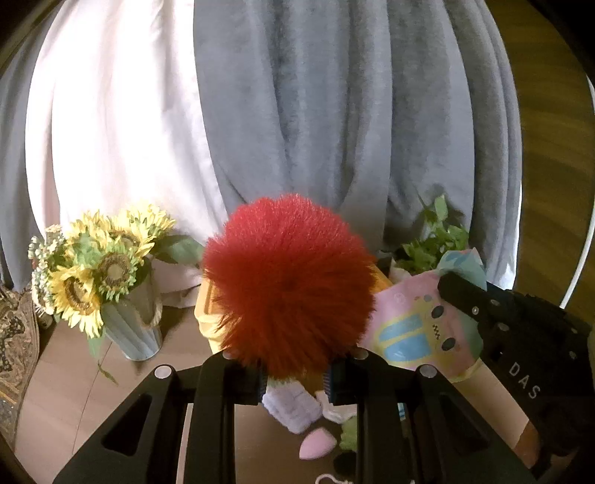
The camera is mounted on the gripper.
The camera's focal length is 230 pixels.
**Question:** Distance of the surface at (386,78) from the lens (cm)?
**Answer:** Approximately 26.8 centimetres.

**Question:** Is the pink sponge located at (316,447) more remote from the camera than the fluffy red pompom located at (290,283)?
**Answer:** Yes.

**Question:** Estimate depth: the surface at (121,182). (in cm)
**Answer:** I'd estimate 32.1 centimetres.

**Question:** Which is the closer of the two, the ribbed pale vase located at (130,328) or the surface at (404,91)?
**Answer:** Looks like the ribbed pale vase located at (130,328).

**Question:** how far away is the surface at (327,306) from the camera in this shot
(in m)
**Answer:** Roughly 0.074 metres from the viewpoint.

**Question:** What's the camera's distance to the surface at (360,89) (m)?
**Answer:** Somewhere near 0.296 metres.

